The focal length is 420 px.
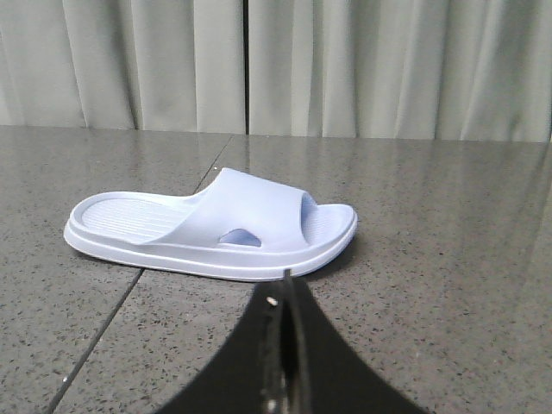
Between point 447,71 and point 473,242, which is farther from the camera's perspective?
point 447,71

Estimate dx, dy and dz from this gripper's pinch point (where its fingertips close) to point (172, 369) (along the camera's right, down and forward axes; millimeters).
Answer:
(-58, 62, 117)

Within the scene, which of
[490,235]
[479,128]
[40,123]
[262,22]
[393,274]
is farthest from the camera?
[40,123]

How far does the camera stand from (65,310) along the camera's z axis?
0.919ft

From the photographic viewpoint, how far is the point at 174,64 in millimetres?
727

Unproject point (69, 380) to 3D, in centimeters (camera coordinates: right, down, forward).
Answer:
(-10.7, 9.6, 22.5)

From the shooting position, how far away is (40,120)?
768 millimetres

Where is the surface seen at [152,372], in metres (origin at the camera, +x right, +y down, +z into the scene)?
(-0.065, 0.094, 0.231)

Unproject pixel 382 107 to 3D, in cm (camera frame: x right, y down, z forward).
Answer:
(18.5, -15.1, 72.0)

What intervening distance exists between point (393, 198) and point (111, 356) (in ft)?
1.108

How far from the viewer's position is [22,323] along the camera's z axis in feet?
0.877

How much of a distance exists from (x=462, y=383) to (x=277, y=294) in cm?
17.6

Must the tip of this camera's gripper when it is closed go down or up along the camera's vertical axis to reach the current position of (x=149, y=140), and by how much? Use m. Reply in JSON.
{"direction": "up", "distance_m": 0.125}

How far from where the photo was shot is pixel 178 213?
375 millimetres

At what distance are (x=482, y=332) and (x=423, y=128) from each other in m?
0.513

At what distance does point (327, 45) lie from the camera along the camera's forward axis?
680 mm

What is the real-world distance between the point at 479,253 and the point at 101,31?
25.46 inches

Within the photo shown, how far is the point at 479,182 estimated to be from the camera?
0.532m

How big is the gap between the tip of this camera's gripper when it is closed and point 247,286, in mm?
196

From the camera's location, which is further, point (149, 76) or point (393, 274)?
point (149, 76)

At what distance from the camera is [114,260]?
12.97 inches

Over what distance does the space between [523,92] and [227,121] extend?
0.495 meters

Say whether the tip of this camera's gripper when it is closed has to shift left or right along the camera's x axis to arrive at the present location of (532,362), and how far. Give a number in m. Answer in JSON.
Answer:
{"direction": "right", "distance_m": 0.144}

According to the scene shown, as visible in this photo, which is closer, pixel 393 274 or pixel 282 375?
pixel 282 375

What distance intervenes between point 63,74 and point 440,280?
0.691 meters

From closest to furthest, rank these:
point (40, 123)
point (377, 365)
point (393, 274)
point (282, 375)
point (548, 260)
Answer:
point (282, 375)
point (377, 365)
point (393, 274)
point (548, 260)
point (40, 123)

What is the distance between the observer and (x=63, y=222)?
40.2 cm
